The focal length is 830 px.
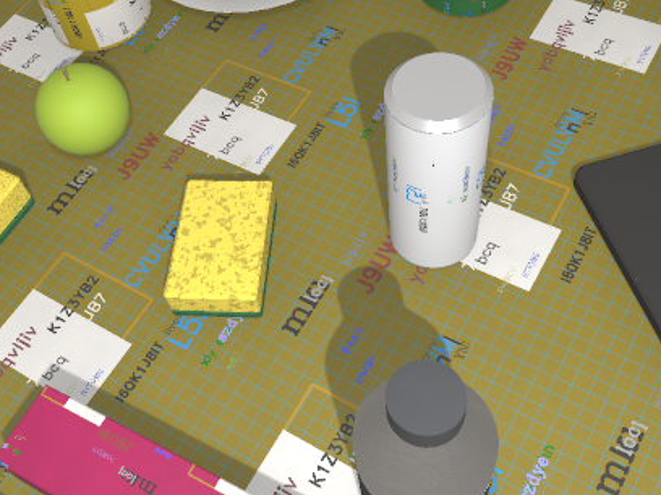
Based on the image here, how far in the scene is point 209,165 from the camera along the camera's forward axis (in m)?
0.565

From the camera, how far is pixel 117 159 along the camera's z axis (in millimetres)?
575

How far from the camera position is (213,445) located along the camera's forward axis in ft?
1.505

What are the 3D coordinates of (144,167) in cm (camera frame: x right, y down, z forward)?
(-12.9, -5.6, 56.9)

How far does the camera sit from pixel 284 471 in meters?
0.448

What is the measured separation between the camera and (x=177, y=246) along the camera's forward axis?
0.501 meters

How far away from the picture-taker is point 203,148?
0.574 metres

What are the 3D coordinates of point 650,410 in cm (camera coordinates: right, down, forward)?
(17.0, 8.7, 45.1)

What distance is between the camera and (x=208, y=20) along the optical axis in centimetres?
64.3

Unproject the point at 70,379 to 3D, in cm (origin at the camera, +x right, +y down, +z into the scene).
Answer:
(-15.5, 7.9, 48.7)

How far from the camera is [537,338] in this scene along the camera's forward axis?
478mm

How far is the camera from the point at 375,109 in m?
0.579
